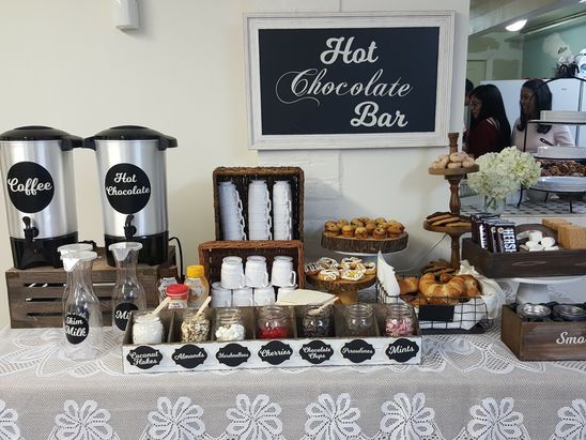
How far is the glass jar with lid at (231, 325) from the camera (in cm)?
112.1
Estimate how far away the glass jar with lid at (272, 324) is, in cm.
113.7
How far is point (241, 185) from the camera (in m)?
1.510
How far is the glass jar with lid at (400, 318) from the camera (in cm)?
113.8
